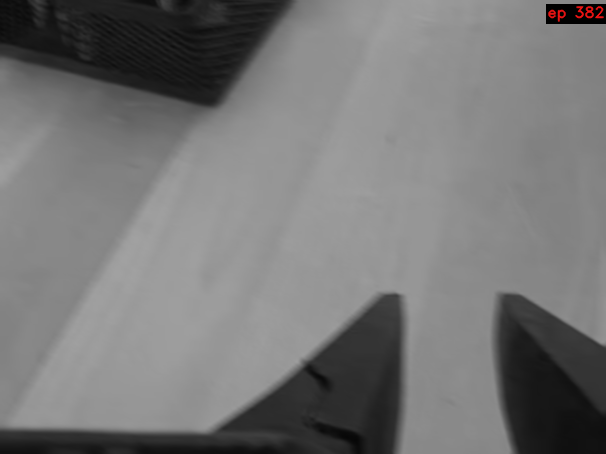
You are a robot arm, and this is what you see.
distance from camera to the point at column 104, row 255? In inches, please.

About 7.1 inches.

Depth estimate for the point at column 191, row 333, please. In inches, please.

I'd say 6.4 inches.

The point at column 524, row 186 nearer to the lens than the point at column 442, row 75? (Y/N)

Y

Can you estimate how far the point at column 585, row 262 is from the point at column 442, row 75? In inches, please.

The distance is about 3.5 inches.

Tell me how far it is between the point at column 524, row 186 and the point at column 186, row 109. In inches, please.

About 4.7 inches apart.

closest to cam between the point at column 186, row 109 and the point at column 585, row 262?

The point at column 585, row 262, I think.

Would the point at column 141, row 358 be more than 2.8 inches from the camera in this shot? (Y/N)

Y

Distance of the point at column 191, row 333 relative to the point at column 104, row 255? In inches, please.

Roughly 1.6 inches in a straight line.

